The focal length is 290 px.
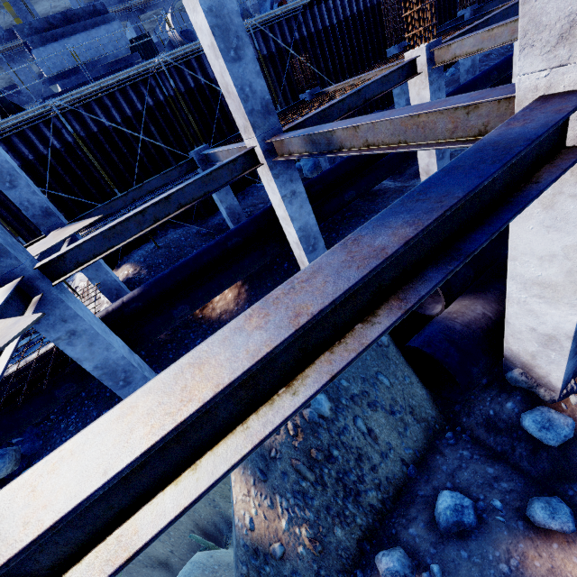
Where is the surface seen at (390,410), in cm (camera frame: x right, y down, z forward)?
(135, 161, 380)

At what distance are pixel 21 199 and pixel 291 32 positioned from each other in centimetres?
1405

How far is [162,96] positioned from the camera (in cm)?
1228

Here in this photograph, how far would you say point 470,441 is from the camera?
153 inches

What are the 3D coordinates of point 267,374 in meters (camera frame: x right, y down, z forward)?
(-0.10, 0.39, 1.30)

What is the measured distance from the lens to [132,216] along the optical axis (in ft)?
16.9

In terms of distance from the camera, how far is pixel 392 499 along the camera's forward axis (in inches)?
143

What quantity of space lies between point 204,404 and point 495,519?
3.91 metres

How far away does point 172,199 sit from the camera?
17.7 ft

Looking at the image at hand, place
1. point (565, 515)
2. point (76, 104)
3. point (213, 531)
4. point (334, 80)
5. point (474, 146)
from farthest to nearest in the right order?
point (334, 80) > point (76, 104) > point (213, 531) > point (565, 515) > point (474, 146)

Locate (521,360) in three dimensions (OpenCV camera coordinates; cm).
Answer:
(286, 88, 354)

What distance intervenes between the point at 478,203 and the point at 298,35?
17526mm

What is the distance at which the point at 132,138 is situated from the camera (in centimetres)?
1218

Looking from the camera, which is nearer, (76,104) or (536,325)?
(536,325)

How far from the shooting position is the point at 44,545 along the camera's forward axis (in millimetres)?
1020

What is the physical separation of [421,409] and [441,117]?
3630 millimetres

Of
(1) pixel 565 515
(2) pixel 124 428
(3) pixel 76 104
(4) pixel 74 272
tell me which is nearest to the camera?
(2) pixel 124 428

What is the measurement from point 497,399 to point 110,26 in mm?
19611

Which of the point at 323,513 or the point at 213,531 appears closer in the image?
the point at 323,513

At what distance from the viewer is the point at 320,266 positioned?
1.39 metres

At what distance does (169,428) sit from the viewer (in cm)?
97

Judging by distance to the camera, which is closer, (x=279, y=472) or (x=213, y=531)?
(x=279, y=472)

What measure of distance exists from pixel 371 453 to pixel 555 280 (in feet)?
8.90
